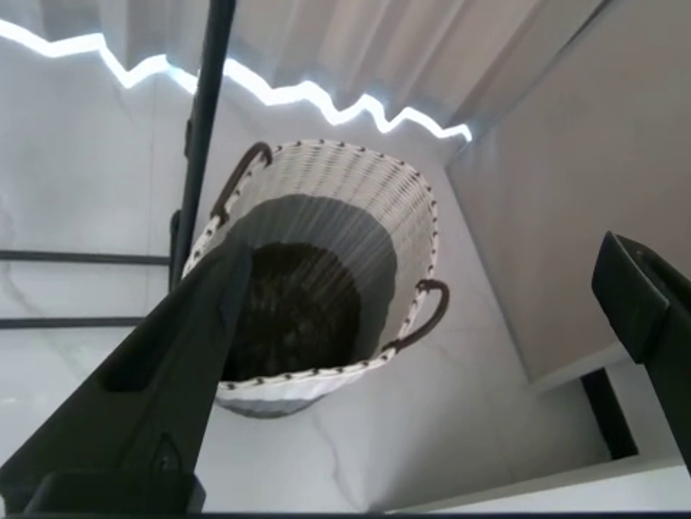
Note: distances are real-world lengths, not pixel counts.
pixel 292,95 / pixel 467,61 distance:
0.54 metres
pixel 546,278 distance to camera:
1.23 metres
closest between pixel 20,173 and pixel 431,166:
pixel 20,173
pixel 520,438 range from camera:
1.16 metres
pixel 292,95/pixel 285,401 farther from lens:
pixel 292,95
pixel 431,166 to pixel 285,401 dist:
1.03 metres
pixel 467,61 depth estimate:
1.39 metres
